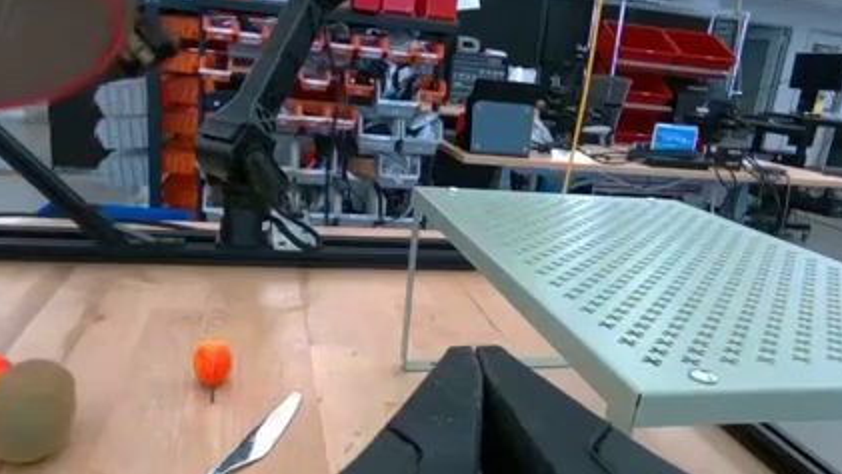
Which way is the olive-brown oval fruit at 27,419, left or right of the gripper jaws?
Left
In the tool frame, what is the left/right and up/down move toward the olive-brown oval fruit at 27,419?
Left: 22.7 cm / down: 15.5 cm
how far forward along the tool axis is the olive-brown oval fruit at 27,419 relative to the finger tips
21.0 cm
